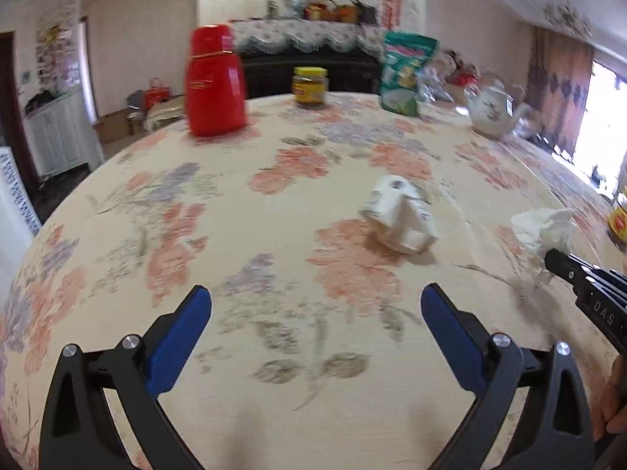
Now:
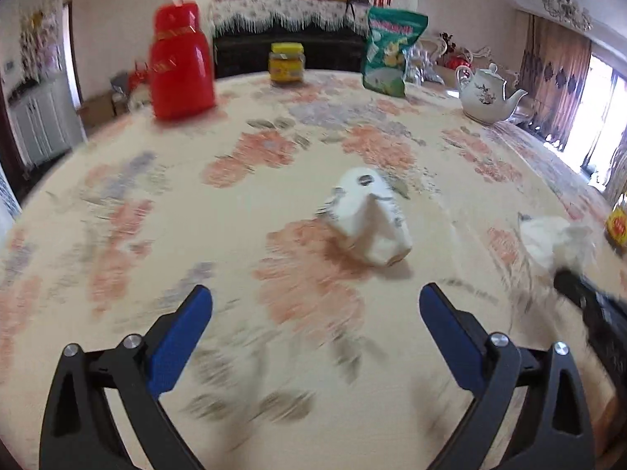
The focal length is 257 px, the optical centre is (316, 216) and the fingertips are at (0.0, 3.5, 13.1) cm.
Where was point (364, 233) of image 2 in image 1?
[399, 226]
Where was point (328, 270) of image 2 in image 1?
[370, 258]
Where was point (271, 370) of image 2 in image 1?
[331, 336]
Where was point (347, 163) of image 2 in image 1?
[376, 174]
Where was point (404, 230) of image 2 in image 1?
[430, 224]
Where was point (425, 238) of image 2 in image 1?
[445, 234]
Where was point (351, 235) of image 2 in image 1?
[390, 226]
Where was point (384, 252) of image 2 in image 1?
[415, 242]
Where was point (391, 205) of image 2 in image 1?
[419, 203]
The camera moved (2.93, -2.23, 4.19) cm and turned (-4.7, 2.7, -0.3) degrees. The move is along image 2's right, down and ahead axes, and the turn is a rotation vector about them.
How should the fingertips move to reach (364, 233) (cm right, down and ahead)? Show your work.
Match in image 1: (399, 226)
Lens distortion: small
Without the rotation = (399, 226) rotated by (4.7, -2.7, 0.3) degrees = (386, 205)
Shift in y = 205 - 233 = -28 px
Pixels from centre = 205 - 216 = -11 px
Depth = (focal length * move down - pixels from centre * move ahead) / shift = (257 * (-2.23) - (-11) * 4.19) / (-28) = (-573.11 - (-46.09)) / (-28) = -527.02 / (-28) = 18.8 cm
Right of the camera = (x - centre x) * depth / focal length = (364 - 316) * 18.8 / 257 = 3.5 cm
Down from the camera = (y - centre y) * depth / focal length = (233 - 216) * 18.8 / 257 = 1.2 cm
Offset = (right, down, depth) - fingertips = (3.5, 1.2, 18.8) - (0.0, 3.5, 13.1) = (3.5, -2.3, 5.7) cm
Between the fingers? no
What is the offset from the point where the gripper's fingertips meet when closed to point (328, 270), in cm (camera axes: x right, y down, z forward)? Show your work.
Match in image 1: (370, 258)
Lens distortion: small
Without the rotation = (370, 258) rotated by (4.7, -2.7, 0.3) degrees = (357, 237)
Shift in y = 237 - 270 = -33 px
Pixels from centre = 237 - 216 = 21 px
Depth = (focal length * move down - pixels from centre * move ahead) / shift = (257 * (-2.23) - 21 * 4.19) / (-33) = (-573.11 - 87.99) / (-33) = -661.1 / (-33) = 20.0 cm
Right of the camera = (x - centre x) * depth / focal length = (328 - 316) * 20.0 / 257 = 0.9 cm
Down from the camera = (y - centre y) * depth / focal length = (270 - 216) * 20.0 / 257 = 4.2 cm
Offset = (right, down, depth) - fingertips = (0.9, 4.2, 20.0) - (0.0, 3.5, 13.1) = (0.9, 0.7, 6.9) cm
Between the fingers? no
